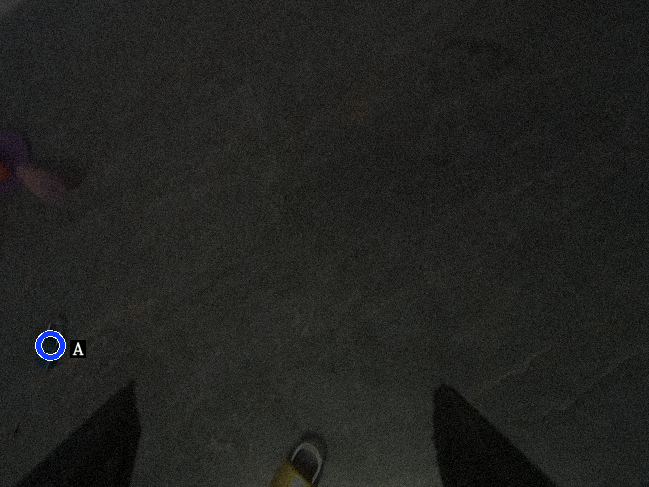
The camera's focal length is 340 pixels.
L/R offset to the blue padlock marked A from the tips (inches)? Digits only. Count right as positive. -8.8
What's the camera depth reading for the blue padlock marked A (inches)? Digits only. 13.0
